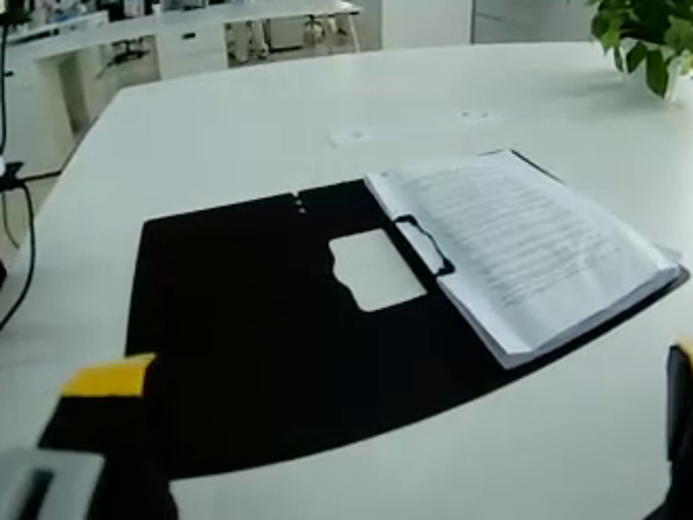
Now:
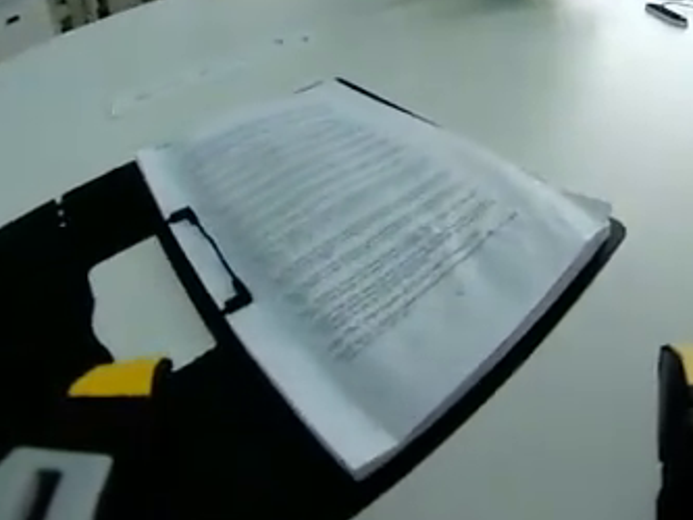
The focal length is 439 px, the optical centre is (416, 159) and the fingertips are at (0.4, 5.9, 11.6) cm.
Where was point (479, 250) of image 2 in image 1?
[594, 264]
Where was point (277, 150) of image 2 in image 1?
[473, 191]
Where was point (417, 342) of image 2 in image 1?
[553, 303]
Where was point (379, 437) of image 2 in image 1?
[523, 347]
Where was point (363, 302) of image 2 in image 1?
[524, 279]
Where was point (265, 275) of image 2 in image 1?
[466, 258]
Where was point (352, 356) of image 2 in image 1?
[516, 304]
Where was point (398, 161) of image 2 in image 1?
[552, 209]
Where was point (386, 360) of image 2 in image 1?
[534, 309]
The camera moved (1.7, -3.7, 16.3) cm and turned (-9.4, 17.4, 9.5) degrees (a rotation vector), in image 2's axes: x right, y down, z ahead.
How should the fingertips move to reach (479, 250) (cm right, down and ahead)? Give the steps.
In image 1: (594, 264)
Lens distortion: too large to triangulate
Depth by eye ≈ 23.8 cm
Right of the camera ≈ 3.4 cm
Down from the camera ≈ 5.1 cm
From the fingertips = (right, down, depth) − fingertips = (3.4, 5.1, 23.8) − (0.4, 5.9, 11.6) = (3.0, -0.8, 12.2) cm
Would closing now pinch that exact spot? no
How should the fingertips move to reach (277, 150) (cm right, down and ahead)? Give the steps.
In image 1: (473, 191)
Lens distortion: too large to triangulate
Depth by eye ≈ 31.6 cm
Right of the camera ≈ -10.4 cm
Down from the camera ≈ -0.6 cm
From the fingertips = (right, down, depth) − fingertips = (-10.4, -0.6, 31.6) − (0.4, 5.9, 11.6) = (-10.8, -6.5, 20.0) cm
Would closing now pinch that exact spot? no
